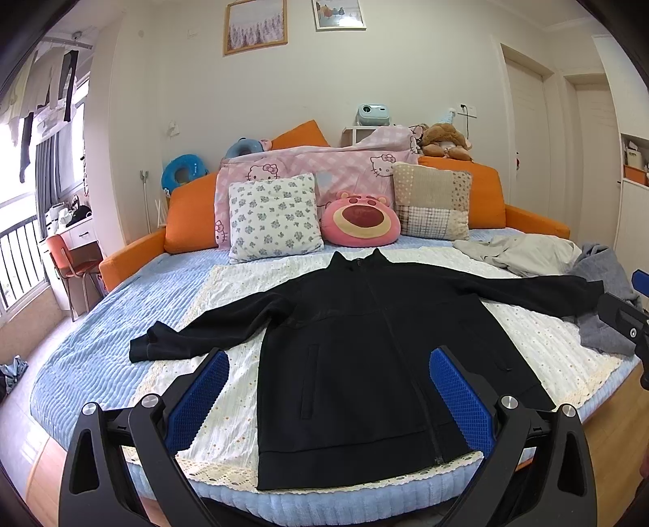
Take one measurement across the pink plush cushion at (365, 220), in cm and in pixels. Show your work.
True size ≈ 35.2 cm
Opposite edges: (322, 216), (400, 225)
Size in the image = √((400 - 322)² + (225 - 216)²) = 79 px
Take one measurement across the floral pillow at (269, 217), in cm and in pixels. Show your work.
True size ≈ 38.6 cm
Opposite edges: (229, 223), (316, 212)
Size in the image = √((316 - 229)² + (223 - 212)²) = 88 px
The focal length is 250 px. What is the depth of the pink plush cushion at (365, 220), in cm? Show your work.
Depth = focal length × true size / size in the image = 250 × 35.2 / 79 = 111.4 cm
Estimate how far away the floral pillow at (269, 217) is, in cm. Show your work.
Depth = focal length × true size / size in the image = 250 × 38.6 / 88 = 109.7 cm
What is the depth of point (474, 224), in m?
1.217
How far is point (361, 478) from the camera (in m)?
0.241
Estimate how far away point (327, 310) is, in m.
0.580
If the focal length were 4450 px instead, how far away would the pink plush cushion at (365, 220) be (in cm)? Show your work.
Depth = focal length × true size / size in the image = 4450 × 35.2 / 79 = 1982.8 cm
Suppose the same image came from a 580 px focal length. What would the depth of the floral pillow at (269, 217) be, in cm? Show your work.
Depth = focal length × true size / size in the image = 580 × 38.6 / 88 = 254.4 cm
